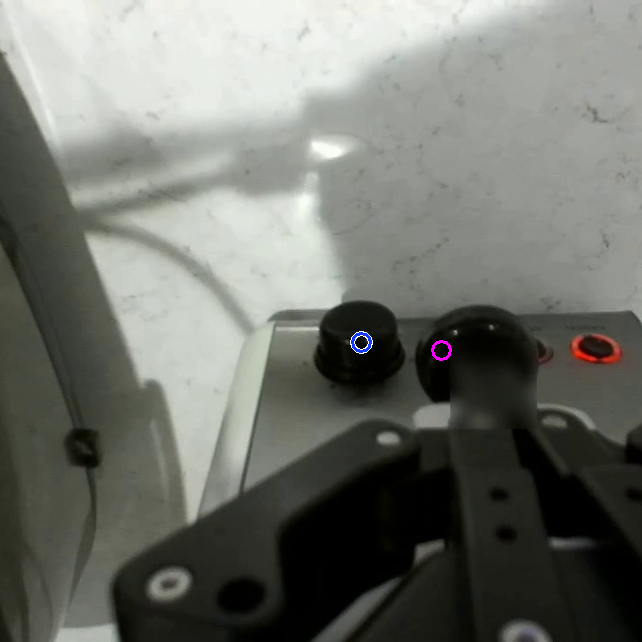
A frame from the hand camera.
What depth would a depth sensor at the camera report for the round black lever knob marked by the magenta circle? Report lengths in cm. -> 17cm.
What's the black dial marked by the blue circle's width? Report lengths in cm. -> 3cm.
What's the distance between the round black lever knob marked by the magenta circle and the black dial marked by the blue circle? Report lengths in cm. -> 4cm.
